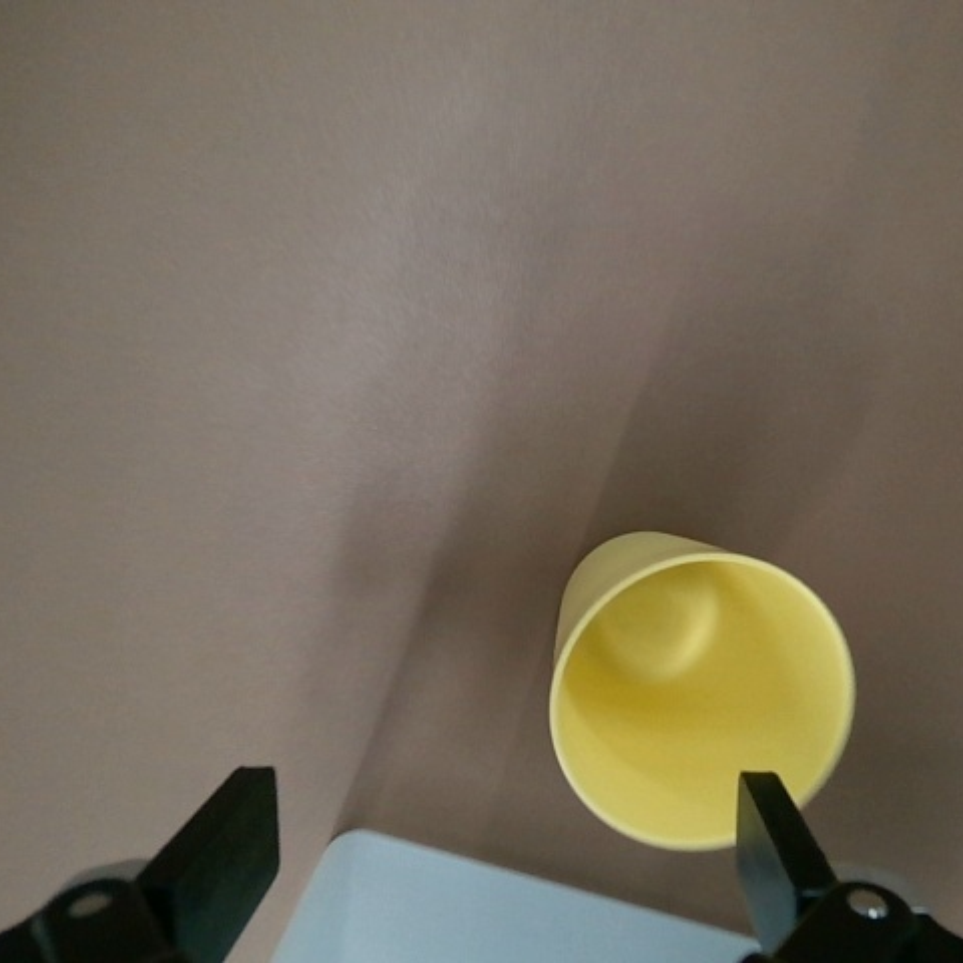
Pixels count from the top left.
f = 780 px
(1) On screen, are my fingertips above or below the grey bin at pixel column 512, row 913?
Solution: Above.
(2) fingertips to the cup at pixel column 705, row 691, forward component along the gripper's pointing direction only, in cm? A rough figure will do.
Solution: 9 centimetres.
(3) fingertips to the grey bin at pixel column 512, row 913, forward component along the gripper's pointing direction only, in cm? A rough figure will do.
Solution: 11 centimetres.
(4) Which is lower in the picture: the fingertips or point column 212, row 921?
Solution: Point column 212, row 921.
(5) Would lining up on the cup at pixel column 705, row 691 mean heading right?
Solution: Yes.
